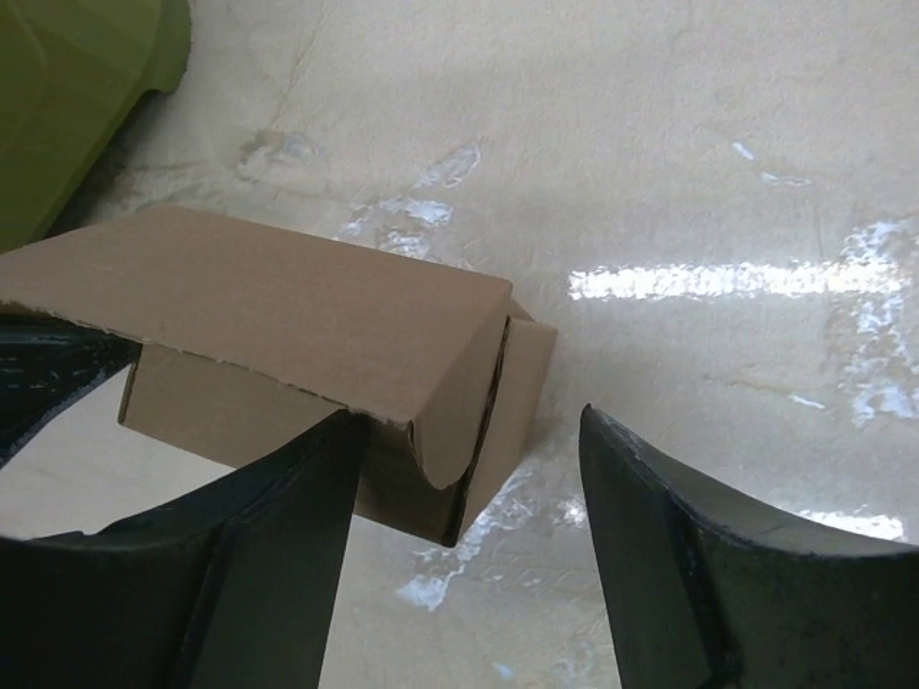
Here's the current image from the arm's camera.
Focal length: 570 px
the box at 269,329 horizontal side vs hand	left
